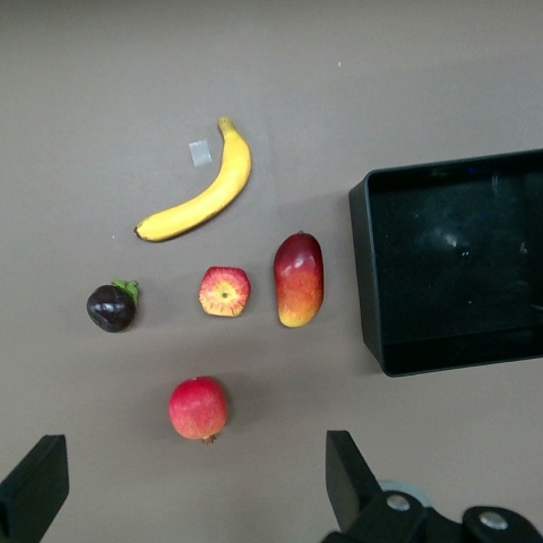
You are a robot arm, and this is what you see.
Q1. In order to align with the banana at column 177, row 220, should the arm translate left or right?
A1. Pretty sure it's left.

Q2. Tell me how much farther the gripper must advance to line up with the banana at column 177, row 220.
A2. 39.9 cm.

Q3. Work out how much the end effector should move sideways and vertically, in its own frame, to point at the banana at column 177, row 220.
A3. It's 5.4 cm left and 9.9 cm up.

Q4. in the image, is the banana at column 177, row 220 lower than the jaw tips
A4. No.

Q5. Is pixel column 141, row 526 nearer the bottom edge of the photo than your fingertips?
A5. Yes.

